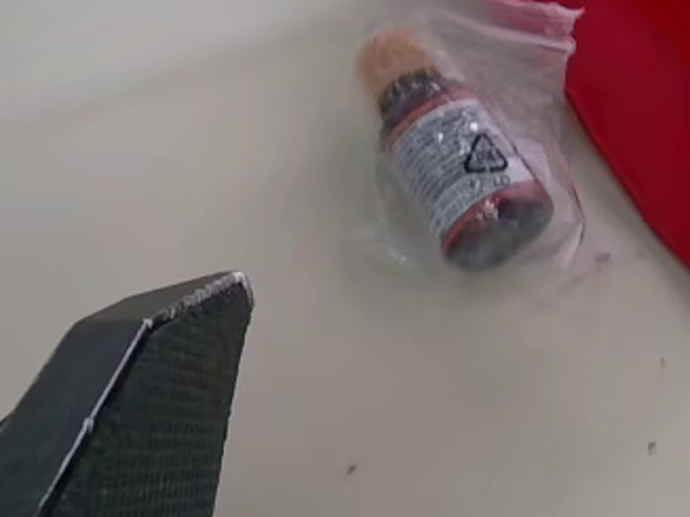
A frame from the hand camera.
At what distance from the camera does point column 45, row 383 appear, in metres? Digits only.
0.072
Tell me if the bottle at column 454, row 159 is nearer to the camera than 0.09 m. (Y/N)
N
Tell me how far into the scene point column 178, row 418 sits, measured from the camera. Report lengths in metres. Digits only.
0.080
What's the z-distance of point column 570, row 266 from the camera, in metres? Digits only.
0.191
